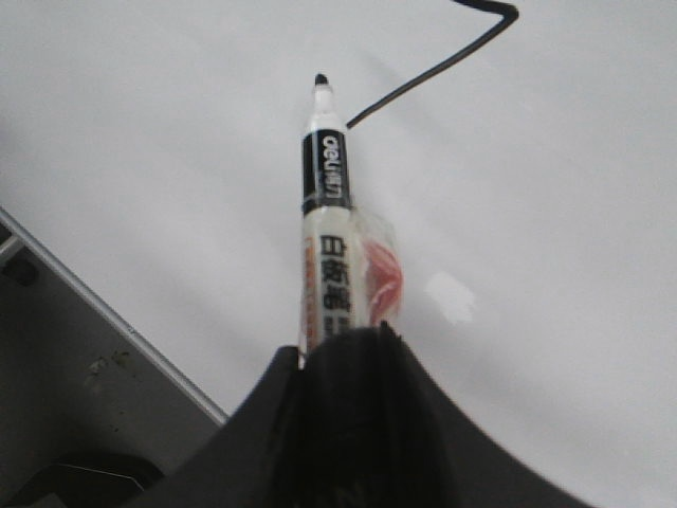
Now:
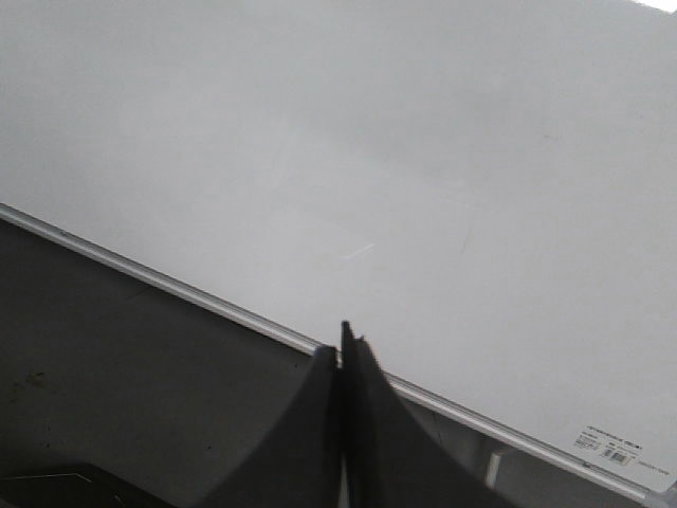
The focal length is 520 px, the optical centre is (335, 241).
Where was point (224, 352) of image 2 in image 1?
hidden
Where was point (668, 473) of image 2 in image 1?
out of view
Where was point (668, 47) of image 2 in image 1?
out of view
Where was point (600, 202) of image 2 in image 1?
out of view
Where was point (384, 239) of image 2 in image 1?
out of view
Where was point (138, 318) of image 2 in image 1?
hidden
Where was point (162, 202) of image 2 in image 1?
[246, 352]
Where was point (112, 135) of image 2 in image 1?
[201, 260]
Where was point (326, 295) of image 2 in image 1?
out of view
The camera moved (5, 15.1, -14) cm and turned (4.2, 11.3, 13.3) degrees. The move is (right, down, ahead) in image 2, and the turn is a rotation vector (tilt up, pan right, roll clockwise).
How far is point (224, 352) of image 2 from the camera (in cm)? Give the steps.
Same point in image 1: hidden, so can't triangulate
Estimated depth: about 116.9 cm
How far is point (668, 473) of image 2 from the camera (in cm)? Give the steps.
Same point in image 1: out of view, so can't triangulate
Estimated depth: about 43.6 cm
